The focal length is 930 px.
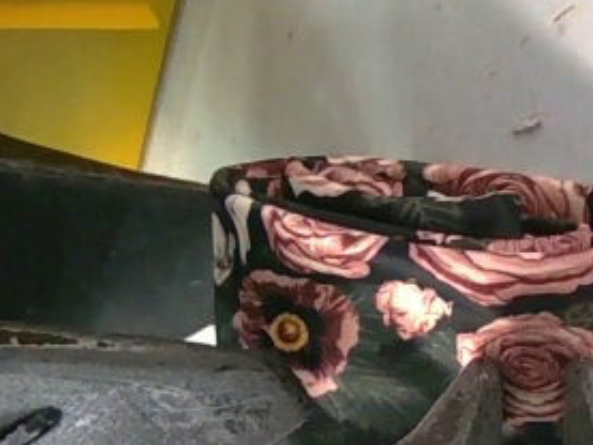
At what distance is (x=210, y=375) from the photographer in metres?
0.146

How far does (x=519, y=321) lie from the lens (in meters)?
0.138

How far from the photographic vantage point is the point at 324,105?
0.213m

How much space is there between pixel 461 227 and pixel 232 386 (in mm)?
44

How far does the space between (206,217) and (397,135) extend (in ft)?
0.140

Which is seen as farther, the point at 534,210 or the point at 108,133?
the point at 108,133

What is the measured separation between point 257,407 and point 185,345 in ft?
0.049

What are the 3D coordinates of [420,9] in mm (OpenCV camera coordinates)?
(24, -42, 182)

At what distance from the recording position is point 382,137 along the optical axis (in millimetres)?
198

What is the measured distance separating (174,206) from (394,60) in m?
0.054

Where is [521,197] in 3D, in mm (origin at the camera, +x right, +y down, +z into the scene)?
(37, -4, 151)

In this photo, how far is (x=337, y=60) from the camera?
20.6cm

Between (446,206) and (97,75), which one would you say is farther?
(97,75)

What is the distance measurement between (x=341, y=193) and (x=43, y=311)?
3.31 inches

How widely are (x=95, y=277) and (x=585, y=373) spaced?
0.118m

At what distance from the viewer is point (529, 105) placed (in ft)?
0.532

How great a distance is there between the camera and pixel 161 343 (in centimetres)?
15.1

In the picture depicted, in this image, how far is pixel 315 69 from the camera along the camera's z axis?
0.213 meters

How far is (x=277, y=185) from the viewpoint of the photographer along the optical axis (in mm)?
168

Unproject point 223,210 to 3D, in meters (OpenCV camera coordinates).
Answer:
(-0.011, -0.002, 0.165)
